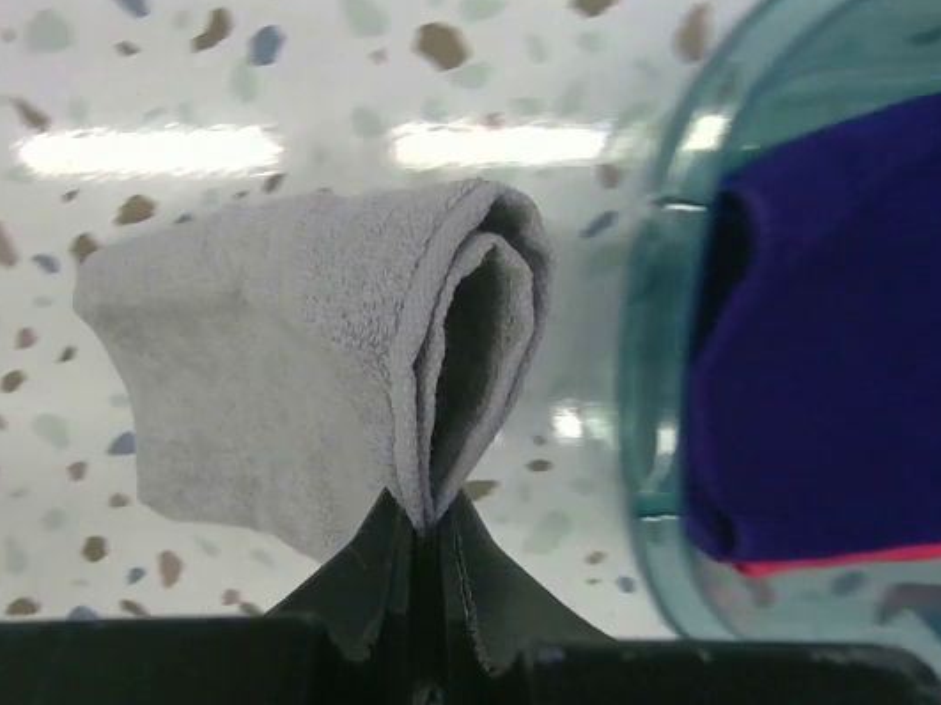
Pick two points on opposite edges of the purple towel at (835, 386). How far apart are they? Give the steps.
Physical size ≈ 16.5 cm
Edge pixels: (835, 126), (835, 558)
Size in pixels = 558 − 126 = 432 px
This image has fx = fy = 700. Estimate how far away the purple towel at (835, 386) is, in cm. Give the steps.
Distance = focal length × physical size ÷ size in pixels = 700 × 16.5 ÷ 432 = 26.7 cm
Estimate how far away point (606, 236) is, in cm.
29.0
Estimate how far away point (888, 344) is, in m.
0.271
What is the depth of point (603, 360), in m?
0.305
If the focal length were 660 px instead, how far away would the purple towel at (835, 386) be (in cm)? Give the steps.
Distance = focal length × physical size ÷ size in pixels = 660 × 16.5 ÷ 432 = 25.2 cm
